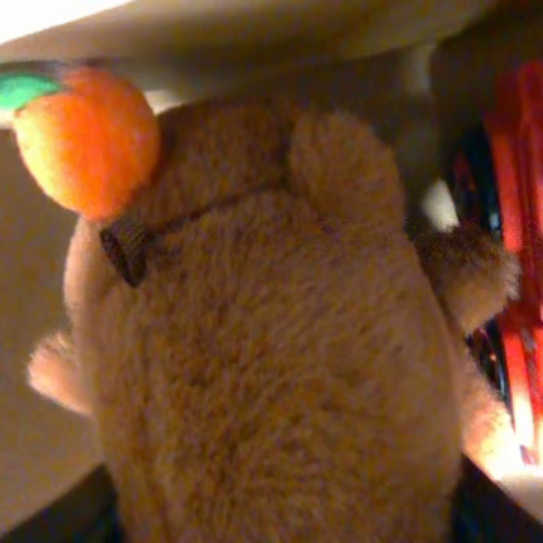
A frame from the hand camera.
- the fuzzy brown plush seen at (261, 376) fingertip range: 3.7 cm
